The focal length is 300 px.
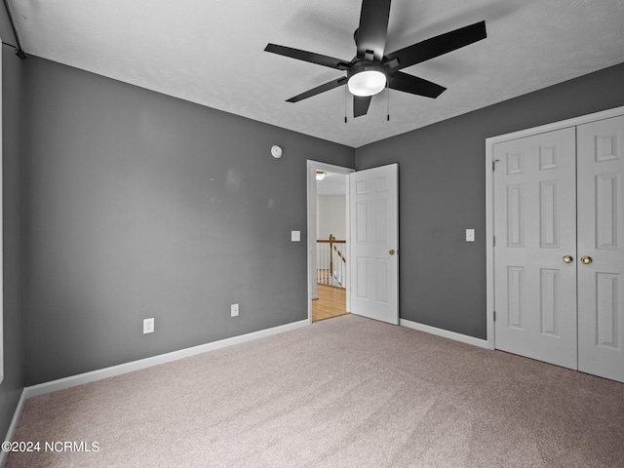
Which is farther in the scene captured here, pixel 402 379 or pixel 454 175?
pixel 454 175

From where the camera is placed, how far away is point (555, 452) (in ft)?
5.32

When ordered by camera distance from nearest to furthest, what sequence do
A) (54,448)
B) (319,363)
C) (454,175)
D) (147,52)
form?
(54,448)
(147,52)
(319,363)
(454,175)

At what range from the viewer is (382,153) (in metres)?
4.13

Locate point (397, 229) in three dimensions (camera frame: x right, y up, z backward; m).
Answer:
(1.11, 0.06, -3.90)

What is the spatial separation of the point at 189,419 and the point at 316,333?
6.03 ft

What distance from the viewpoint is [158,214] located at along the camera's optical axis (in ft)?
9.05

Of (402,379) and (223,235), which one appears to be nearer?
(402,379)

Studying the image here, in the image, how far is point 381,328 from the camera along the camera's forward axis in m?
3.77

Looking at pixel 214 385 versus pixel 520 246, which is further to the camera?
pixel 520 246

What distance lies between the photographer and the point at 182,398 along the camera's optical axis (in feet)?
7.13

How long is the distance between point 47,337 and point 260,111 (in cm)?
271

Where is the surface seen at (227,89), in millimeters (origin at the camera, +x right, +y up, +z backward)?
(-764, 1311, -2713)

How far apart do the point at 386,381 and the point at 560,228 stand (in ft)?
6.63

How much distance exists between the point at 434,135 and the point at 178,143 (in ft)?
9.25

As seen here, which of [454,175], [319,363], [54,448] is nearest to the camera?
[54,448]

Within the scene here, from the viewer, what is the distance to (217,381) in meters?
2.41

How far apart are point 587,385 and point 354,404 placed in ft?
6.06

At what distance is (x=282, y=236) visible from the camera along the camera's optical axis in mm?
3658

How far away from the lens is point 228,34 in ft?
6.48

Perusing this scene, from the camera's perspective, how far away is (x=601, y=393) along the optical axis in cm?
220

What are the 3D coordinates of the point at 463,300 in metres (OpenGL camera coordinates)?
(1.66, -0.73, -3.29)

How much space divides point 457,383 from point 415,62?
91.7 inches
